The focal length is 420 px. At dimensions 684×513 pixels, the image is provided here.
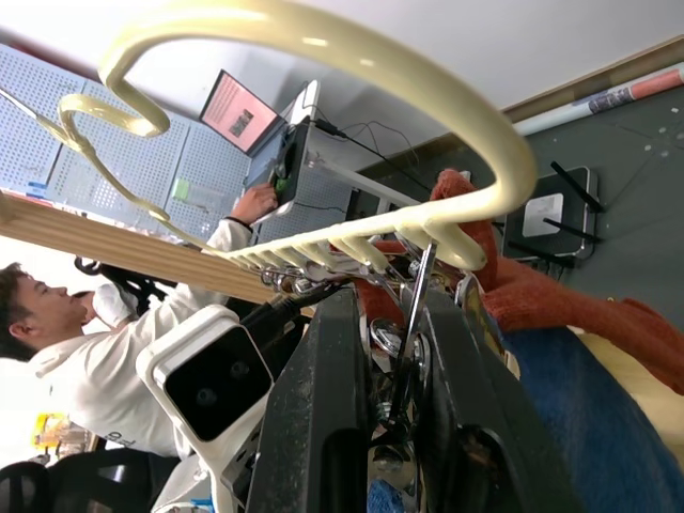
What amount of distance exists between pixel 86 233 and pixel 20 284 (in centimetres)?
61.7

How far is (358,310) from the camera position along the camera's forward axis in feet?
0.266

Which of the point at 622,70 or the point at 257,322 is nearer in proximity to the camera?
the point at 257,322

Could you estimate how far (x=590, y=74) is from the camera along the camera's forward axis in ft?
3.625

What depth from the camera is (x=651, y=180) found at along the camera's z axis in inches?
37.35

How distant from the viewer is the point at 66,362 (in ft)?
2.933

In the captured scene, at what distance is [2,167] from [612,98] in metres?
1.963

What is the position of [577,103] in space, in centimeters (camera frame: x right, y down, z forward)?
(65.2, -42.0, 114.2)

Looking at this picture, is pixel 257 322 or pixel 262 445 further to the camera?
pixel 257 322

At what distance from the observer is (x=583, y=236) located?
39.03 inches

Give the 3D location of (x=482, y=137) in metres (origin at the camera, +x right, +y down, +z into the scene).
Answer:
(0.022, -0.018, 0.065)

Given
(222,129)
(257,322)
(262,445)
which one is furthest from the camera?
(222,129)

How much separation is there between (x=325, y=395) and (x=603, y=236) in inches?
44.55

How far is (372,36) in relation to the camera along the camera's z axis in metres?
0.062

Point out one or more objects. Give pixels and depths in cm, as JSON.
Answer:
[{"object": "small metal clips", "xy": [416, 305], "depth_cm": 8.0}]

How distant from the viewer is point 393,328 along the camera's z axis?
9.0cm

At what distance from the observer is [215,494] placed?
0.194 meters

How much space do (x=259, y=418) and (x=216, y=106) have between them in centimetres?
144.6
